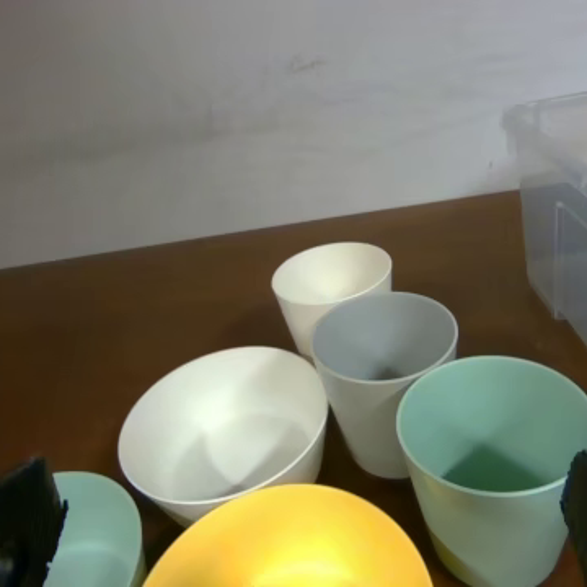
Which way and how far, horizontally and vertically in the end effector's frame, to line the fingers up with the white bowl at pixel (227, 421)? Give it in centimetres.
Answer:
Go 6.1 centimetres left and 16.1 centimetres down.
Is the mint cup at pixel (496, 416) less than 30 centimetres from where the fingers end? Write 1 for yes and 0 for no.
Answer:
1
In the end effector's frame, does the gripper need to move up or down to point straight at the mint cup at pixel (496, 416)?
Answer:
The gripper should go down.
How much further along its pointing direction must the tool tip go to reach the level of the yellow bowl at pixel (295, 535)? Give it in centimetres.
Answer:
Roughly 10.0 centimetres ahead of the tips.
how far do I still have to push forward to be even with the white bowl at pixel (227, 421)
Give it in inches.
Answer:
The white bowl at pixel (227, 421): 8.3 inches.
